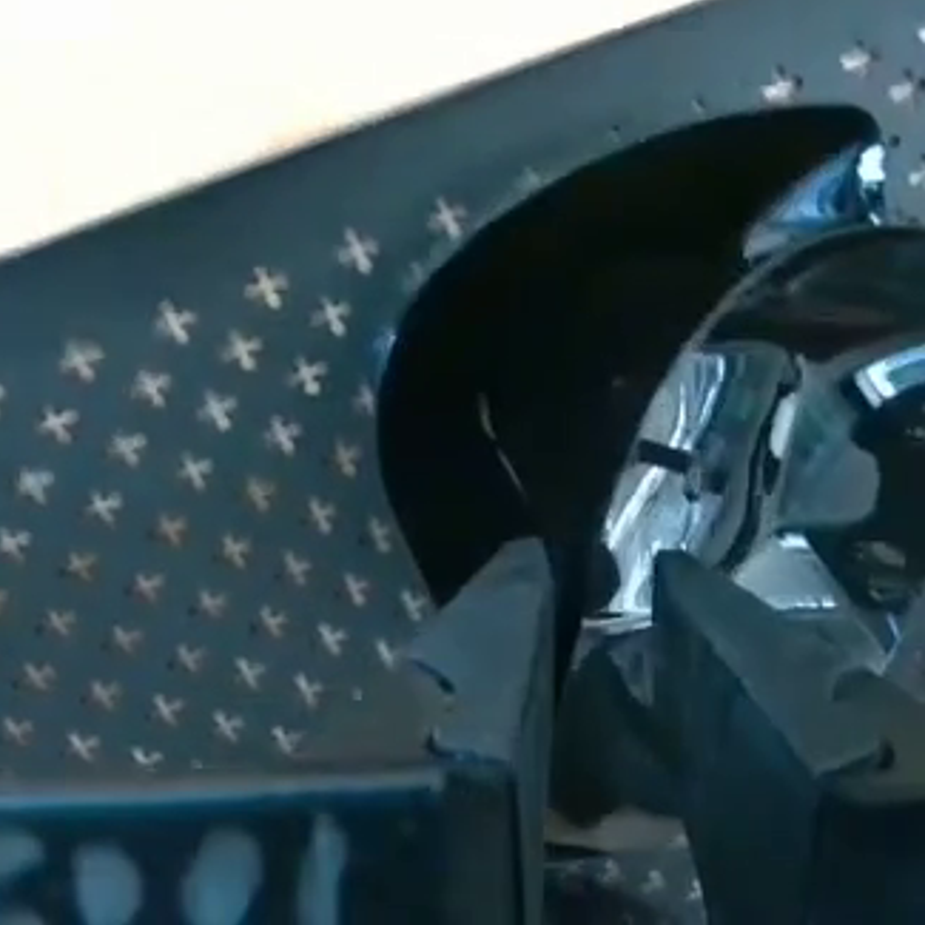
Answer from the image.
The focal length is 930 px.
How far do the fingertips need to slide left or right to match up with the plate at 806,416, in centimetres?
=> 2.9 centimetres right.
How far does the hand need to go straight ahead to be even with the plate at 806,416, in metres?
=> 0.028 metres.
